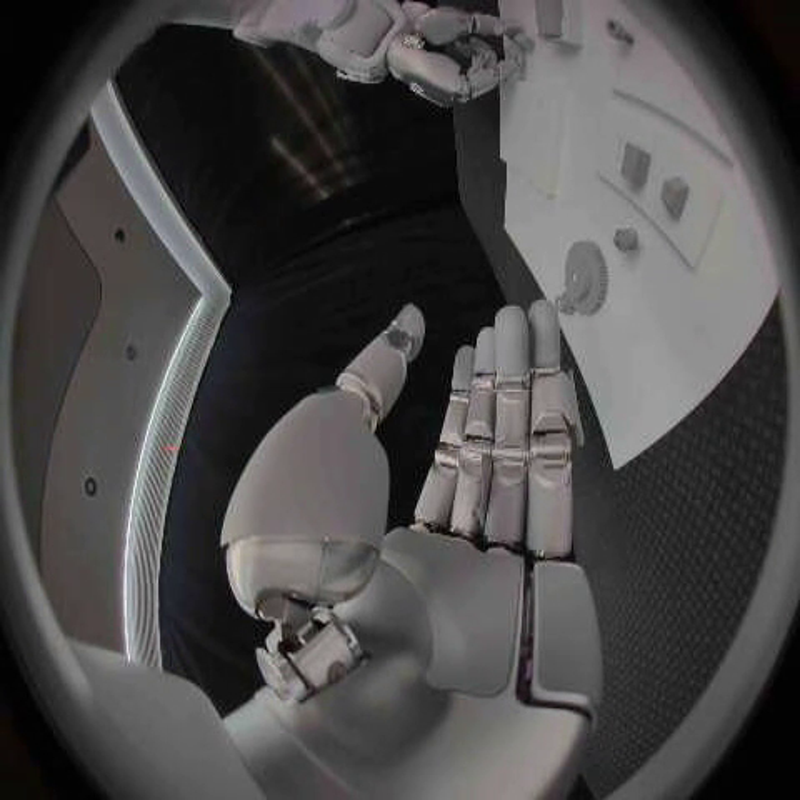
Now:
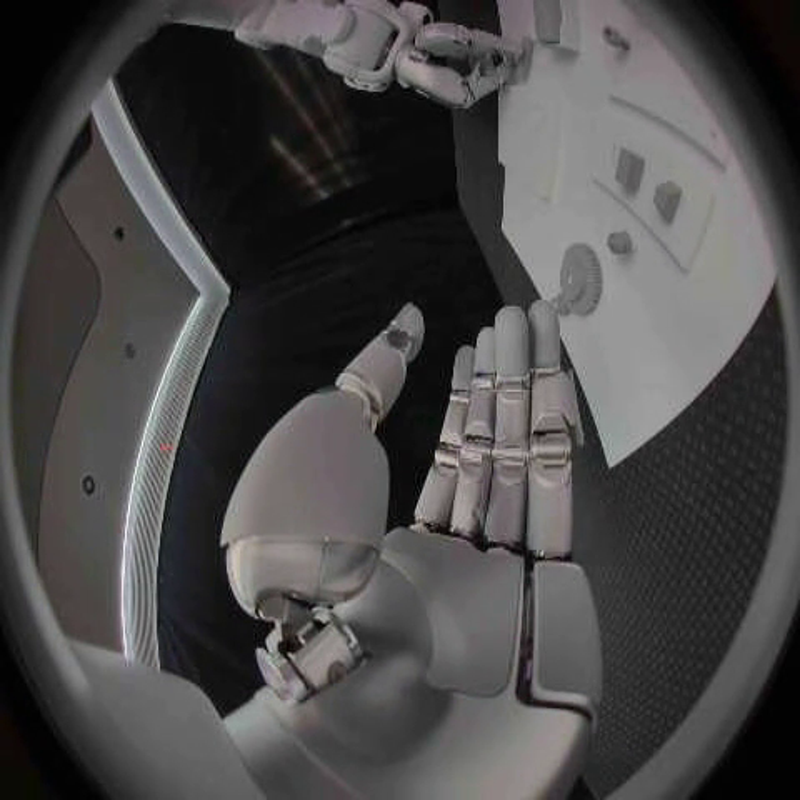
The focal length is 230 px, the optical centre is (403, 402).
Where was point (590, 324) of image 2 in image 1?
[596, 322]
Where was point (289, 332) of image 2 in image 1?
[289, 332]
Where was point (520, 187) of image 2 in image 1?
[523, 184]
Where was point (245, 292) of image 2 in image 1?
[246, 293]
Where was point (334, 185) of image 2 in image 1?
[334, 185]
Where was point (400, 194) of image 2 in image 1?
[401, 193]
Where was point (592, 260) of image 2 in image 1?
[597, 258]
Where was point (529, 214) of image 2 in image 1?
[531, 211]
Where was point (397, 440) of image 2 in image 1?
[397, 440]
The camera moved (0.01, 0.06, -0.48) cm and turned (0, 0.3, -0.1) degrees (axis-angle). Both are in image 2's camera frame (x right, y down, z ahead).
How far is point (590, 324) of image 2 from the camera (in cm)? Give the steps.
Same point in image 1: (596, 322)
Lens distortion: too large to triangulate
Depth ≈ 16.4 cm
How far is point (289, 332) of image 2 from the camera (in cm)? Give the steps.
Same point in image 1: (289, 332)
Lens distortion: too large to triangulate
Depth ≈ 84.2 cm
